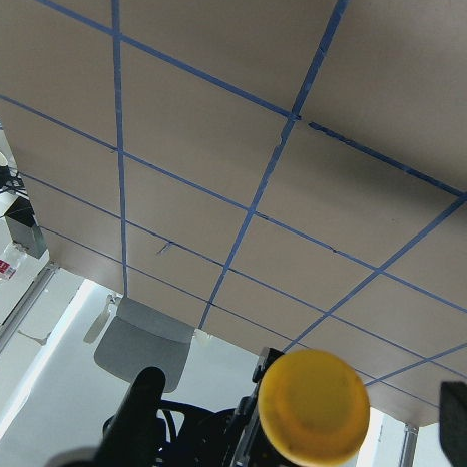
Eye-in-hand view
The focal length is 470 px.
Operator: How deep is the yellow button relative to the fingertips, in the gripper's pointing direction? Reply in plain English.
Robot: It's 0.081 meters.
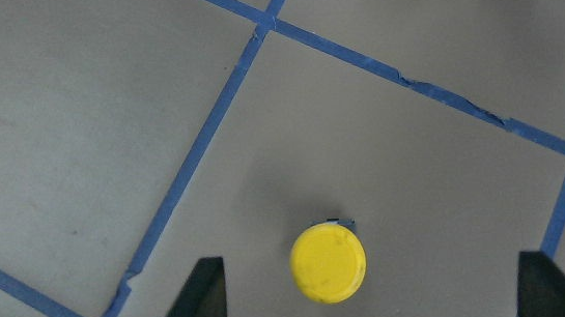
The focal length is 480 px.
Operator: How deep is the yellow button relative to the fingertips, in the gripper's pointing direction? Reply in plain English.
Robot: It's 0.078 meters.
